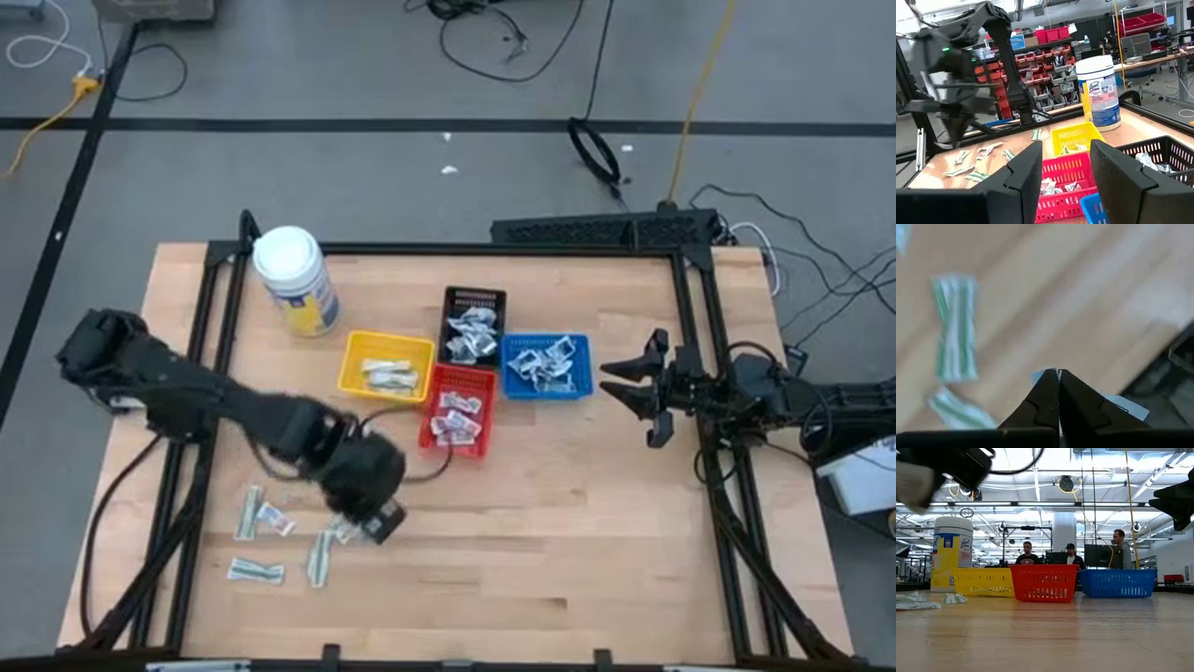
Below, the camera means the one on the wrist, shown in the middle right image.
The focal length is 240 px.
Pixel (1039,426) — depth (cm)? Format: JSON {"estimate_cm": 5.9}
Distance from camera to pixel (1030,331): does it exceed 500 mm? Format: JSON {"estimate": false}
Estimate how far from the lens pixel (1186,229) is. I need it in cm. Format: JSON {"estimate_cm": 24.8}
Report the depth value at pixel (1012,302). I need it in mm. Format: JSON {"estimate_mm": 196}
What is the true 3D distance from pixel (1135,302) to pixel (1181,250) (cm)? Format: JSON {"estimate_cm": 7.3}
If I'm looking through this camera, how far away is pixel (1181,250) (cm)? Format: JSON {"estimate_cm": 25.6}
